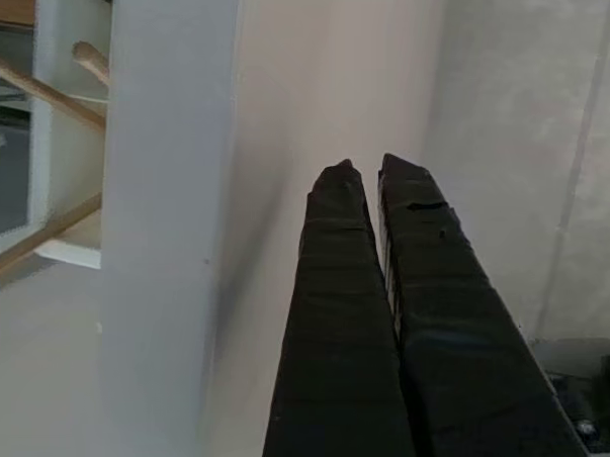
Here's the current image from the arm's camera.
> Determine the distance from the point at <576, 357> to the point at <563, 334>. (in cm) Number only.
4
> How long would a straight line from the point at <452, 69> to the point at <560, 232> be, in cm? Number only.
25
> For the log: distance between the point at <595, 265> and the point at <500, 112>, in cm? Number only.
23
